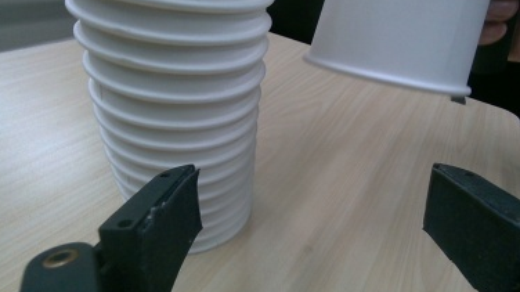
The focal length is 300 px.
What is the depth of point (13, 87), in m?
0.314
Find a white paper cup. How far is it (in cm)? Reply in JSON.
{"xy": [398, 40], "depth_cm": 12.4}
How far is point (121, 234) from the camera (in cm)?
6.3
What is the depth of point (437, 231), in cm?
9.0
